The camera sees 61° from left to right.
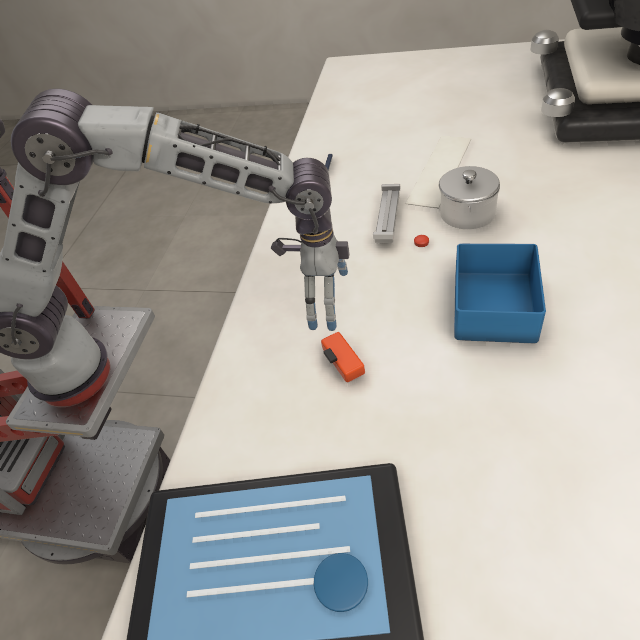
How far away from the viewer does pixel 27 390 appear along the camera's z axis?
3.962ft

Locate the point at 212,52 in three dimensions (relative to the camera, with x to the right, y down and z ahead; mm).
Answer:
(-729, -1813, 3644)

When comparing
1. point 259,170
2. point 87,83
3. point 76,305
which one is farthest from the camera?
point 87,83

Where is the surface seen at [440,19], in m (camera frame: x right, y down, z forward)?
(0.727, -1.814, 3.245)

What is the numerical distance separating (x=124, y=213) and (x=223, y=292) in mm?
1037

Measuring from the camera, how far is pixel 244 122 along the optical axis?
12.236 feet

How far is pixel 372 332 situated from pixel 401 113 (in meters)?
1.033

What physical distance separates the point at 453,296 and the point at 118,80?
3597 mm

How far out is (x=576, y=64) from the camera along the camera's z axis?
5.580 feet

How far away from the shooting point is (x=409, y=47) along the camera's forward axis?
11.144ft

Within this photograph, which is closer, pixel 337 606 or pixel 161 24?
pixel 337 606

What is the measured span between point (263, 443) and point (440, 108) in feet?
4.595

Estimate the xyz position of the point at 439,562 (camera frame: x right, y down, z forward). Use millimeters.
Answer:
(201, 408, 904)

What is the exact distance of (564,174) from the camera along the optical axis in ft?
5.107

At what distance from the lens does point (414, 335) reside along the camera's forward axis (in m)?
1.239

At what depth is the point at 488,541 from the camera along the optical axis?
915mm

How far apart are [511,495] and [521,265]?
0.570 meters

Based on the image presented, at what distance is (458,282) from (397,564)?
1.978 feet

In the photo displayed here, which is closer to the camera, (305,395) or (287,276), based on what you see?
(305,395)

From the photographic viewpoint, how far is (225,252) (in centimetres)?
279.7

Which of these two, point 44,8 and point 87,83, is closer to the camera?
point 44,8

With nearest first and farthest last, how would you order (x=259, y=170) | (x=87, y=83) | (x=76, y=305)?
(x=259, y=170)
(x=76, y=305)
(x=87, y=83)

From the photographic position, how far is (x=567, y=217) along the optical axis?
56.36 inches
